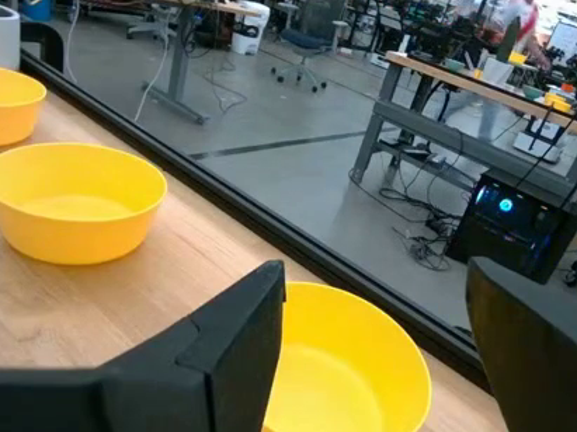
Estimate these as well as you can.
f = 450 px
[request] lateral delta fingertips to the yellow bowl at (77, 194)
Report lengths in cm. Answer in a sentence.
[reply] Compared with the fingertips, the yellow bowl at (77, 194) sits off to the side by 22.2 cm left.
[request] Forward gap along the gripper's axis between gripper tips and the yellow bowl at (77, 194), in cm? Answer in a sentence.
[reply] The approach-axis offset between the TCP and the yellow bowl at (77, 194) is 26.0 cm.
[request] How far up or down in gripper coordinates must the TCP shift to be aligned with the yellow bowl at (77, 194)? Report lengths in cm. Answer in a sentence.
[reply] The TCP, moving up or down in the gripper's own frame to center on the yellow bowl at (77, 194), needs to go 7.2 cm down.
